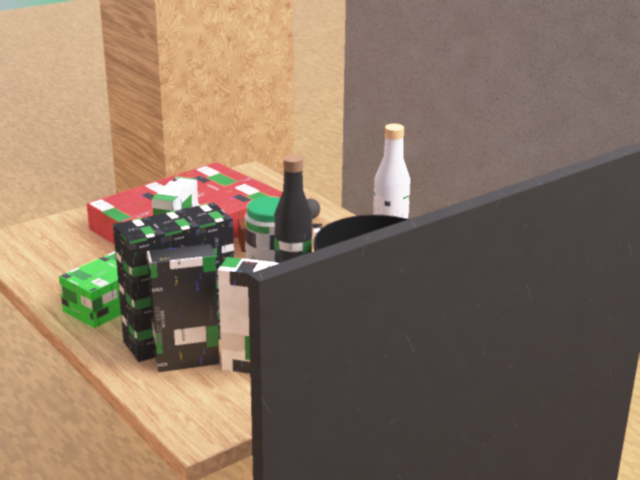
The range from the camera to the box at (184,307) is 141 centimetres.
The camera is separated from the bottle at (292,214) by 157 centimetres.
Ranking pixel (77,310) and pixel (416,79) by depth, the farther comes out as pixel (416,79).
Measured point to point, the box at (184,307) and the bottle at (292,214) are 26 centimetres apart.
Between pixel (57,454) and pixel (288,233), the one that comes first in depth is pixel (288,233).
